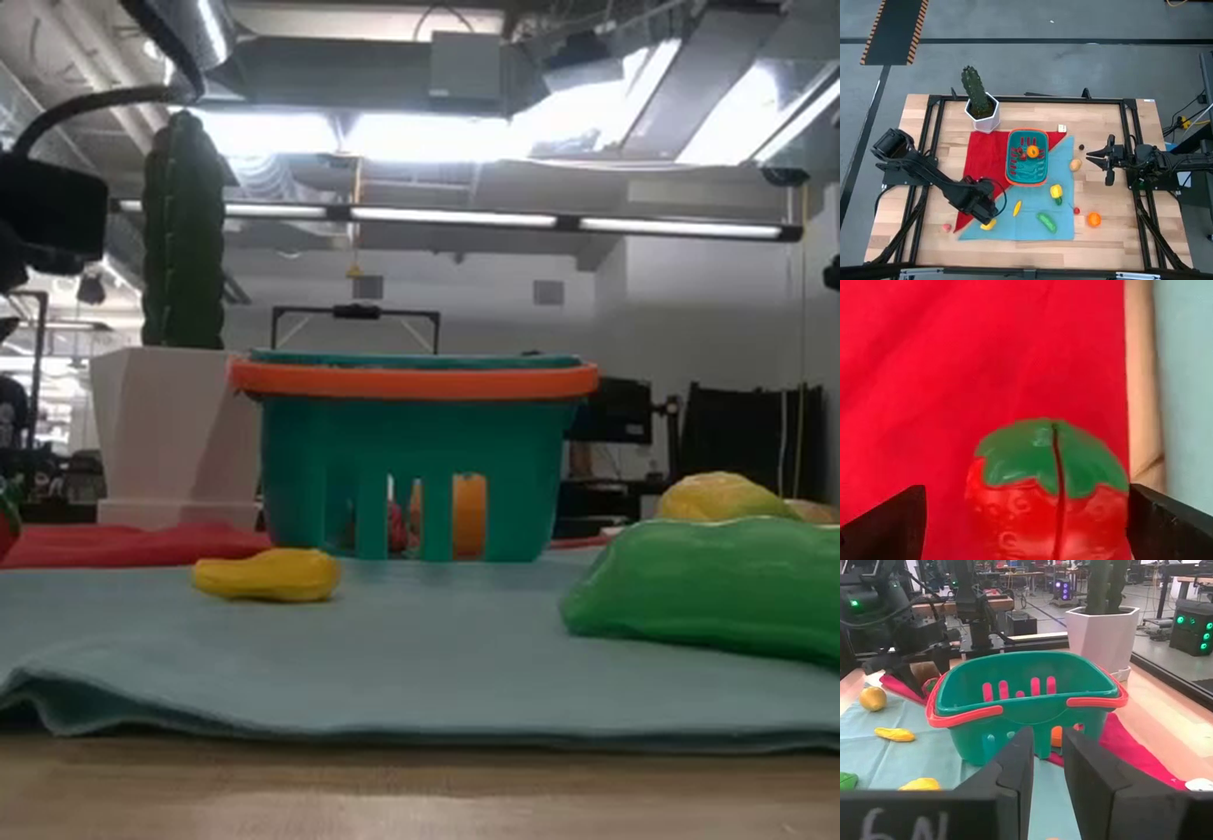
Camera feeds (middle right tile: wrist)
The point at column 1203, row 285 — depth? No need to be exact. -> Roughly 126mm.
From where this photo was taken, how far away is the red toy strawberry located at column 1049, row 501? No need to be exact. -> Roughly 84mm.
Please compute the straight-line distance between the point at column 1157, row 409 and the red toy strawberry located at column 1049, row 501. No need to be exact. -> Roughly 59mm.
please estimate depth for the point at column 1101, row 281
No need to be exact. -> Roughly 123mm.
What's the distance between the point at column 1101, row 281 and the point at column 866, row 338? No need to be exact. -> Roughly 81mm.
